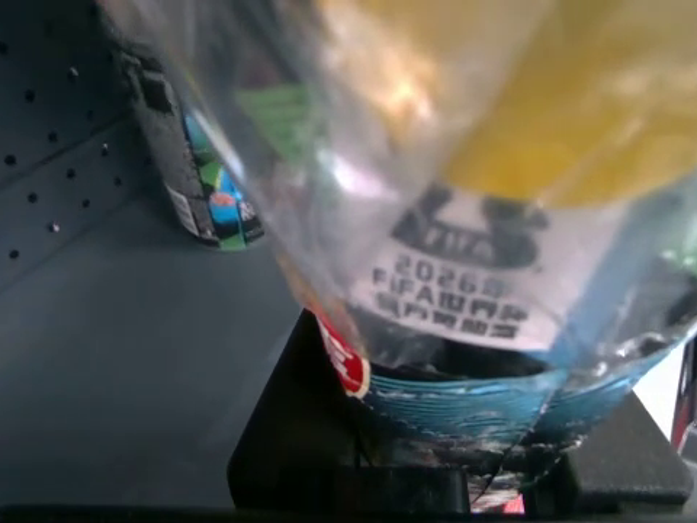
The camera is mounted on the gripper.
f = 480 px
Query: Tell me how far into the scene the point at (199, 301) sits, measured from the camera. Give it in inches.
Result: 11.4
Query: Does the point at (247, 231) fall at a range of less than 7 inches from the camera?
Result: no
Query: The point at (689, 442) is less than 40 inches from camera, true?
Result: yes
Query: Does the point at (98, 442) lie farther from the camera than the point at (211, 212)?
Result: no
